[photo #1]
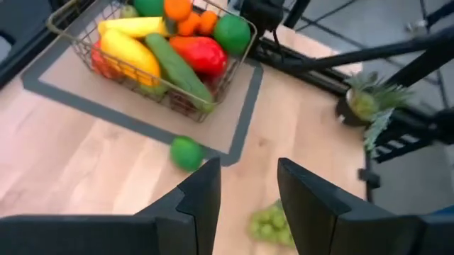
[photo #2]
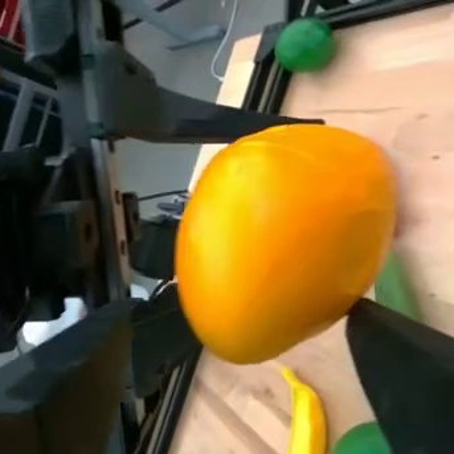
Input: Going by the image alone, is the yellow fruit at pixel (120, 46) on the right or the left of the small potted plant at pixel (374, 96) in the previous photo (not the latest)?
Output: left
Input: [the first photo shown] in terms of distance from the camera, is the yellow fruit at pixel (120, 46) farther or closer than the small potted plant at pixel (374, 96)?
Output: closer
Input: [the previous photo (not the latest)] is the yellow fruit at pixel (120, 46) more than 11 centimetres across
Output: no
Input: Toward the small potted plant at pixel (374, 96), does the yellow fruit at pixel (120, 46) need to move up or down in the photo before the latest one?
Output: down
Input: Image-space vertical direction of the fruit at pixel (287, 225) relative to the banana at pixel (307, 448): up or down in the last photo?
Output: up
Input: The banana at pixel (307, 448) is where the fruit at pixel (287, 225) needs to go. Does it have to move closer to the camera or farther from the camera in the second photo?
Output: farther
